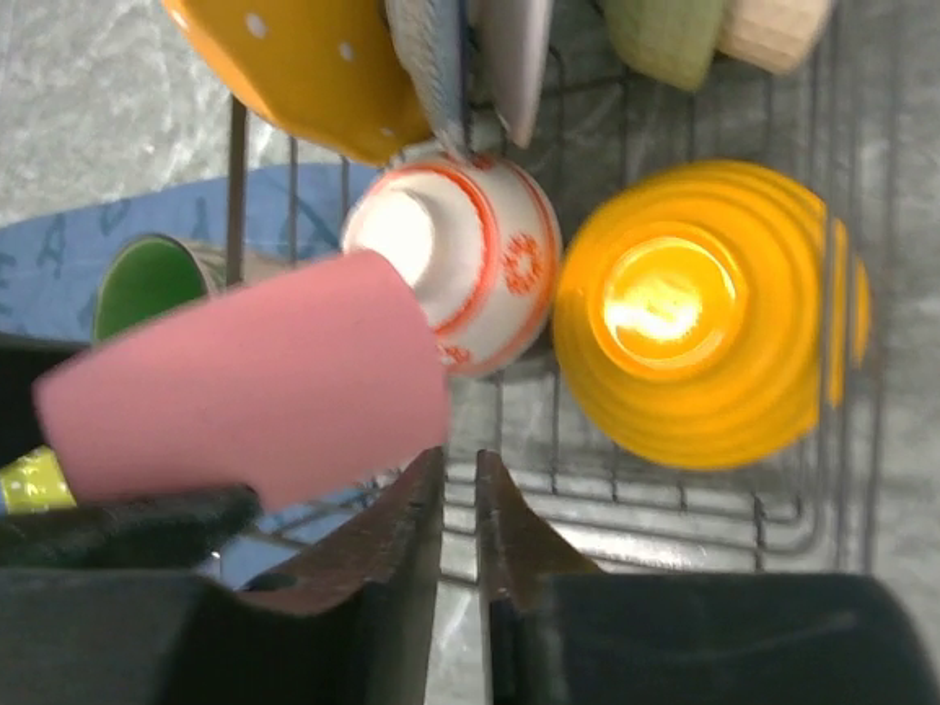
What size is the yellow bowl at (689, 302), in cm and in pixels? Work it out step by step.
Real size ~ 12.2 cm
Opposite edges: (682, 468), (694, 163)
Size in the image = sqrt((694 - 682)**2 + (468 - 163)**2) = 305 px
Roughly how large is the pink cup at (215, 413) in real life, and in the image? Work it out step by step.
Real size ~ 10.4 cm
Opposite edges: (62, 465), (434, 340)
Size in the image = sqrt((434 - 62)**2 + (465 - 340)**2) = 392 px
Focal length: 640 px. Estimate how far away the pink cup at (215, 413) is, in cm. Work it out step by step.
Depth = focal length * real size / size in the image = 640 * 10.4 / 392 = 17.0 cm
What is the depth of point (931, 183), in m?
0.25
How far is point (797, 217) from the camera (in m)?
0.23
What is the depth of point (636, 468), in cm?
30.8
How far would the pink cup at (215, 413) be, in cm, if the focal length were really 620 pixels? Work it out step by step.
Depth = focal length * real size / size in the image = 620 * 10.4 / 392 = 16.4 cm
